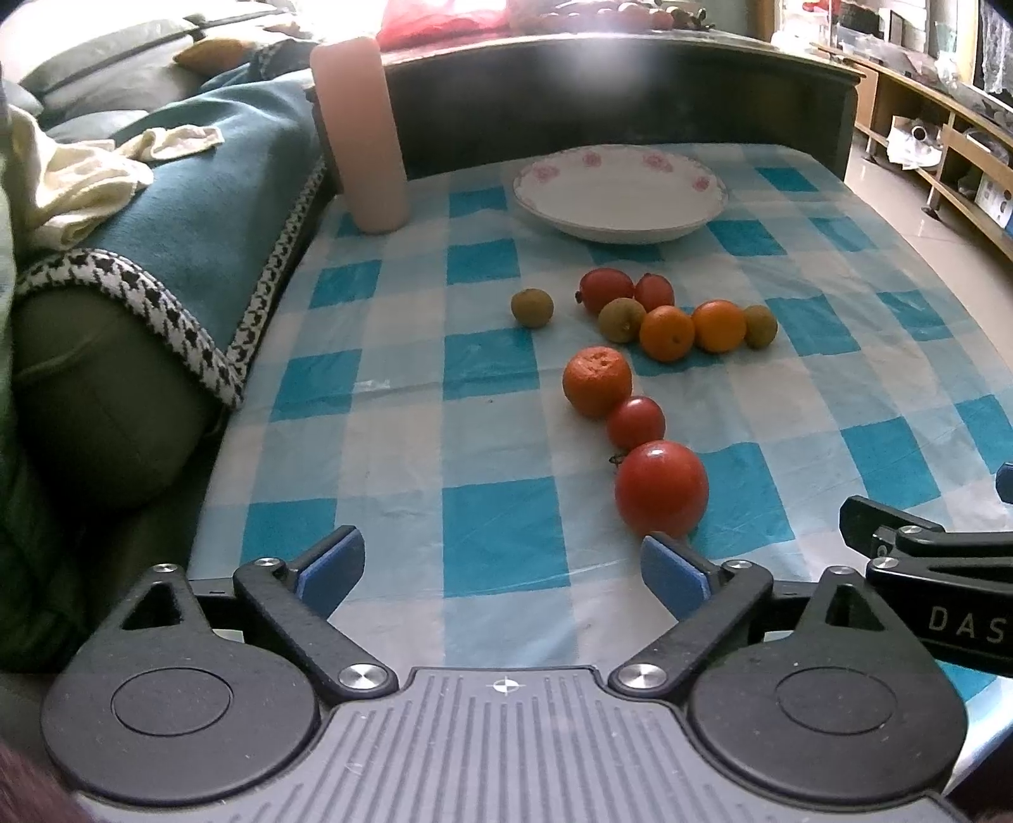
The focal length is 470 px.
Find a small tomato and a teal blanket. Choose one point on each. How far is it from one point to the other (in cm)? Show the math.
Small tomato: at (635, 423), depth ≈ 21.6 cm
Teal blanket: at (209, 209), depth ≈ 25.6 cm
Difference in the image plane ≈ 30.5 cm
Depth difference = 25.6 - 21.6 = 4.0 cm
Total distance = √(difference in the image plane² + depth difference²) = √(30.5² + 4.0²) = 30.8 cm
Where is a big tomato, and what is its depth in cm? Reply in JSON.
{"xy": [662, 497], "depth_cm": 18.1}
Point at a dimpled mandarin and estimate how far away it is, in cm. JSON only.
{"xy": [597, 382], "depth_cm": 22.9}
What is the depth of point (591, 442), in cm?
23.8
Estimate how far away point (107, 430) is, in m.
0.195
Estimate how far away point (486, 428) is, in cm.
25.2
